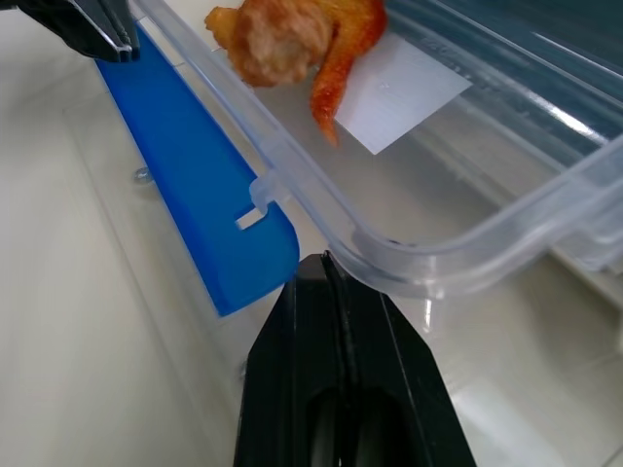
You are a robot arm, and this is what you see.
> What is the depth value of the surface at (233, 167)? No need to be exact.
0.11 metres
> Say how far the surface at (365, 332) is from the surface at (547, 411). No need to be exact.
0.11 metres
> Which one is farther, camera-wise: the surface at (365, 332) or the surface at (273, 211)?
the surface at (273, 211)
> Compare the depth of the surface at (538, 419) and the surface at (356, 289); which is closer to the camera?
the surface at (356, 289)
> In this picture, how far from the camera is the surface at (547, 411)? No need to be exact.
0.13 metres
